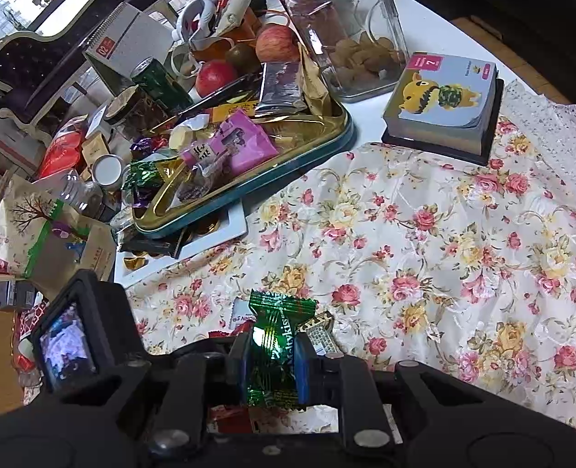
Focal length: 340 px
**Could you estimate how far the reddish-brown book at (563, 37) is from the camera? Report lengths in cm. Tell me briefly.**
The camera can't see the reddish-brown book from here.

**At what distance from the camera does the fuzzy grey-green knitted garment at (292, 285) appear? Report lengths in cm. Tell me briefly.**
I can't spot any fuzzy grey-green knitted garment.

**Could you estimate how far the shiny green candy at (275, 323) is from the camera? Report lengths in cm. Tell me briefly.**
It's about 13.6 centimeters away.

